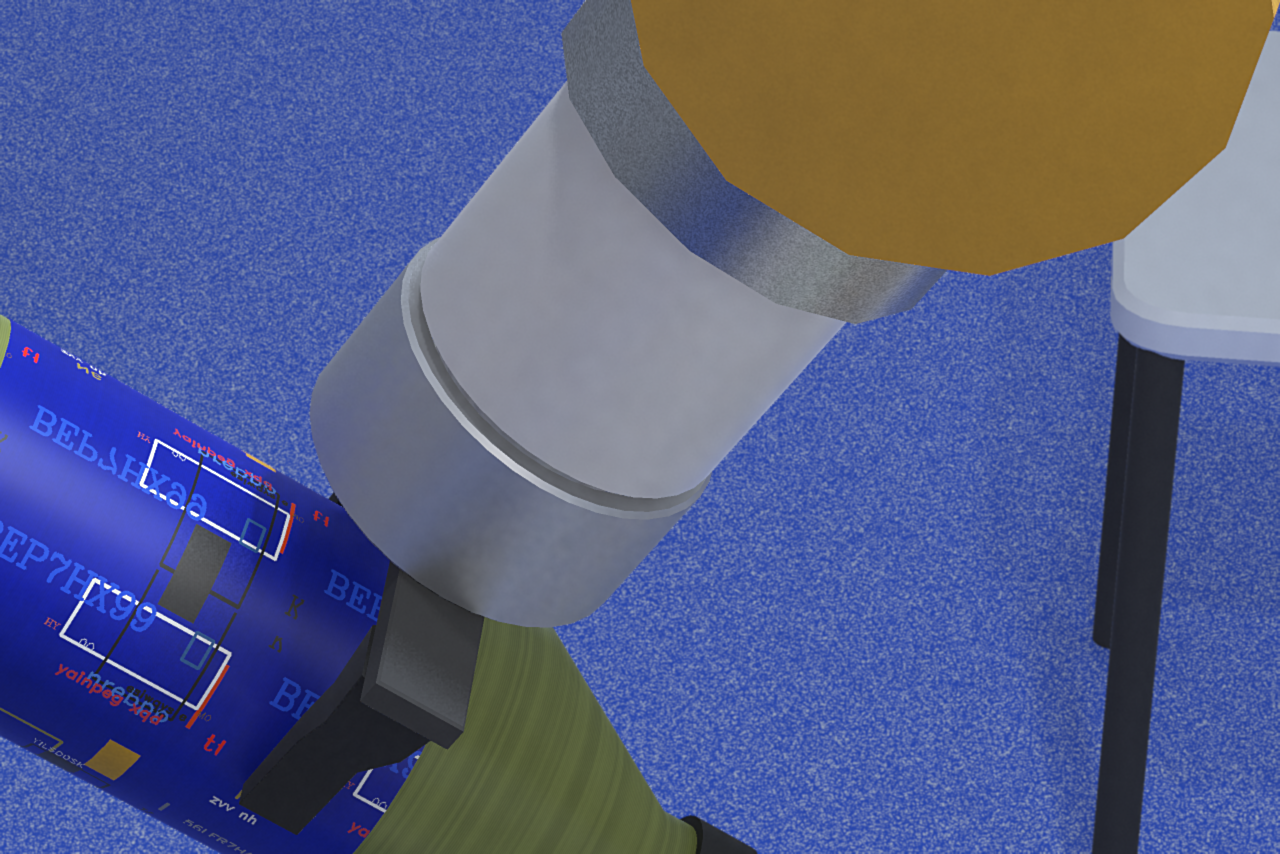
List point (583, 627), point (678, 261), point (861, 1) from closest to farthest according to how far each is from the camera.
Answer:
point (861, 1)
point (678, 261)
point (583, 627)

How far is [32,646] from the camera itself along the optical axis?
2.382 feet

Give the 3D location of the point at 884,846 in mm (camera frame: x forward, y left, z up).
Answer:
(2714, -157, -270)

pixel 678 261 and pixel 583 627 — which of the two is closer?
pixel 678 261

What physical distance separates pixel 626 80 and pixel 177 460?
12.8 cm

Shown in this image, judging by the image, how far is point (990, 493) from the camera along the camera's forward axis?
3.117 m

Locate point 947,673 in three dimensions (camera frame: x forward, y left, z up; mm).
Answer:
(2898, -211, -169)

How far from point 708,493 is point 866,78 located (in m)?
2.492

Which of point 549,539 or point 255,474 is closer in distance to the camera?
point 549,539

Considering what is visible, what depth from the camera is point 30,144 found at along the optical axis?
11.831ft

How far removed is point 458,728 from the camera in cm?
69.4

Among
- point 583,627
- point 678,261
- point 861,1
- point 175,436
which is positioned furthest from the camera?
point 583,627

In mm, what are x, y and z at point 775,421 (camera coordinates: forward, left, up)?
(3206, -103, 4)

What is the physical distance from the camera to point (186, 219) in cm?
348.6

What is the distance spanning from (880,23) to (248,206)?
292.2cm

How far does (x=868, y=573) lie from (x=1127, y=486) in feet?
1.927

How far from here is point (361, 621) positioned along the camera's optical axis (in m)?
0.743

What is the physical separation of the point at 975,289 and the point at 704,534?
0.457m

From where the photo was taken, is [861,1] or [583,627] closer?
[861,1]

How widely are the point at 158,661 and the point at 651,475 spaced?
0.096 meters

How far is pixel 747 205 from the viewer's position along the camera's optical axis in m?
0.652

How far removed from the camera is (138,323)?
3323 millimetres

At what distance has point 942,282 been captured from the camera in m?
3.416
